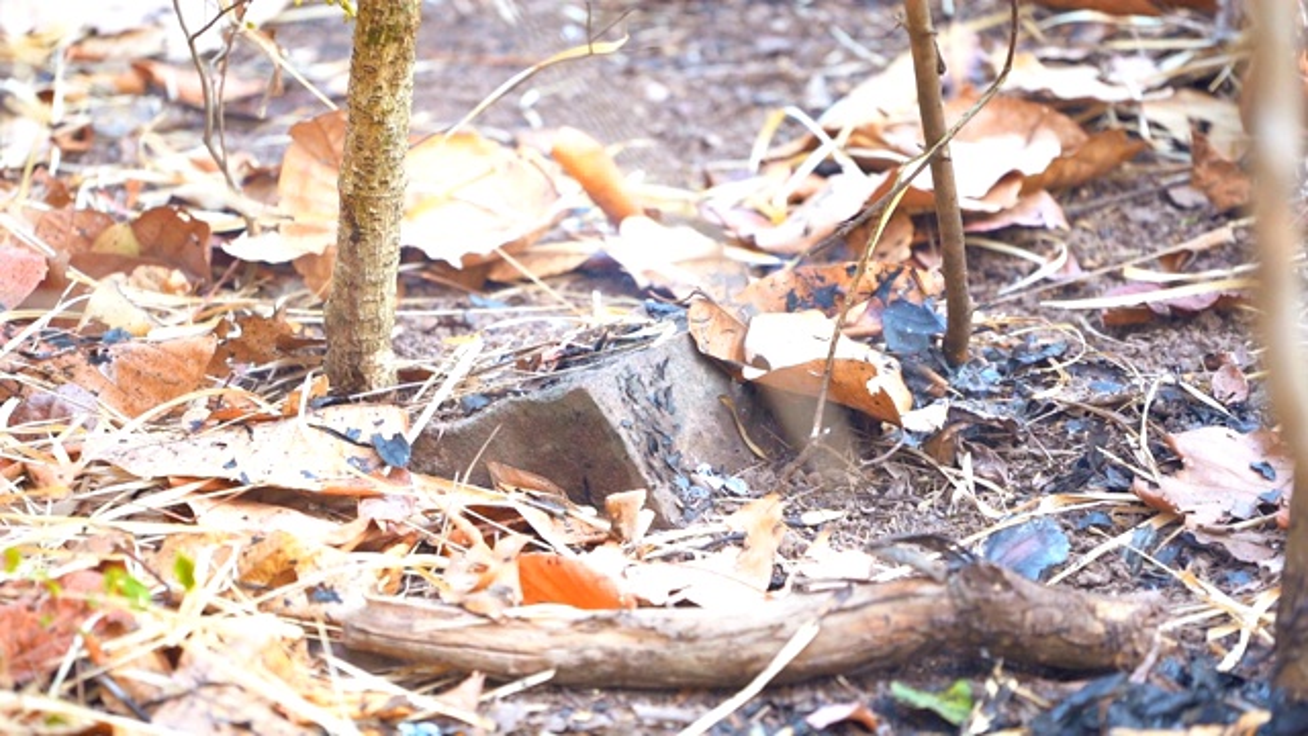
the small rock camera distance: 45 inches
measured depth of the brown dry leaf at (268, 452): 45 inches
Euclidean distance the rotting log at (771, 626) to the orange leaf at (569, 583): 4 inches
the green leaf at (939, 702) range from camera: 39 inches
the rotting log at (771, 626) range from camera: 39 inches
distance from camera to the orange leaf at (569, 583): 41 inches
